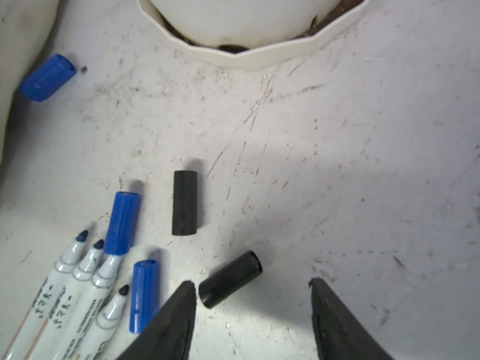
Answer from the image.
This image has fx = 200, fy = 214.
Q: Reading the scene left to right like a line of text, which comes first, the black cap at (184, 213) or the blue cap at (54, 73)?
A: the blue cap
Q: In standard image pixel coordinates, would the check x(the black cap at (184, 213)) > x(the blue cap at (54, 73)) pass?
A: yes
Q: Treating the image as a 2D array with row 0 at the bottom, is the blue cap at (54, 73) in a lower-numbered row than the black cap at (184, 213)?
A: no
